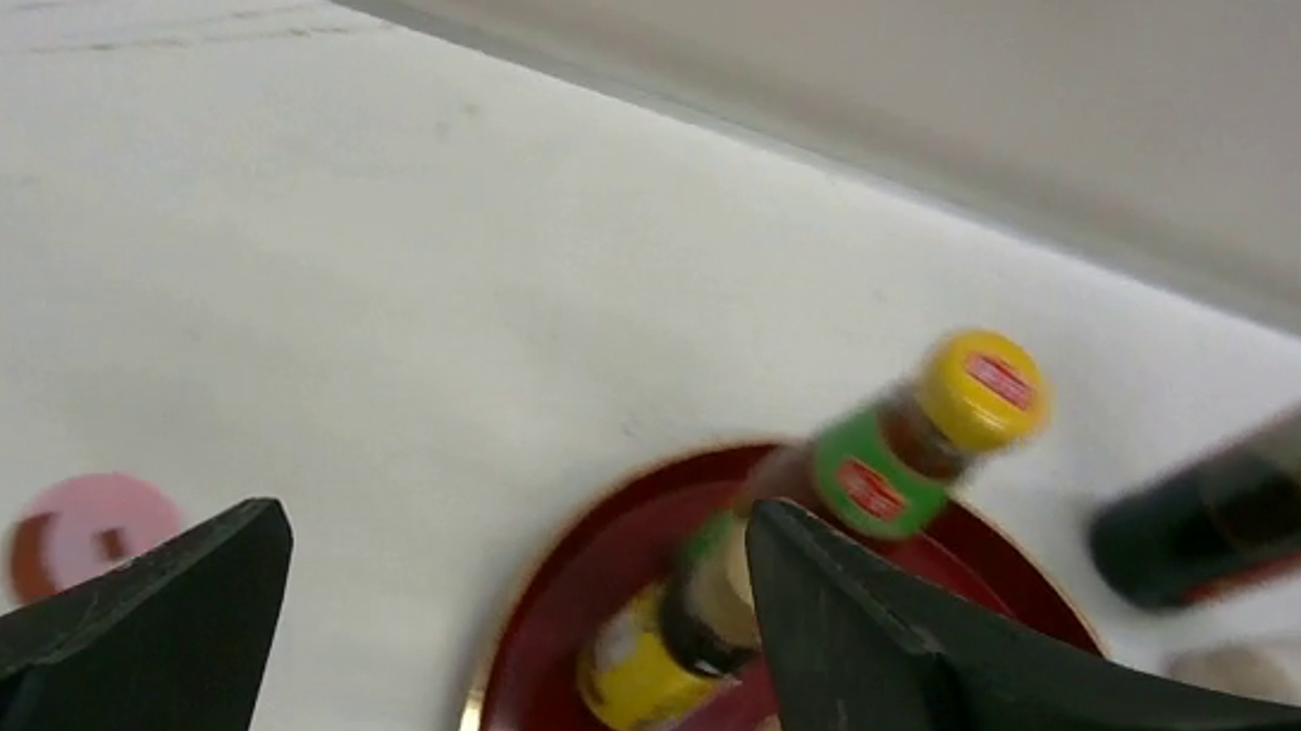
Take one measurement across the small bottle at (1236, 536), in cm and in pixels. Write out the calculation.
Actual size ≈ 5.6 cm
Opposite edges: (1198, 459), (1257, 579)
Size in the image = √((1257 - 1198)² + (579 - 459)²) = 134 px
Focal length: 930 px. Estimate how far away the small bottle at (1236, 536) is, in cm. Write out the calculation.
Distance from the camera = focal length × actual size / size in the image = 930 × 5.6 / 134 = 38.9 cm
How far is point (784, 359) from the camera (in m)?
0.477
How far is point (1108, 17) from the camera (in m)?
0.465
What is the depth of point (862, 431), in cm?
27.2
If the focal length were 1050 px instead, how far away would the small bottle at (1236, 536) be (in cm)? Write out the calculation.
Distance from the camera = focal length × actual size / size in the image = 1050 × 5.6 / 134 = 43.9 cm
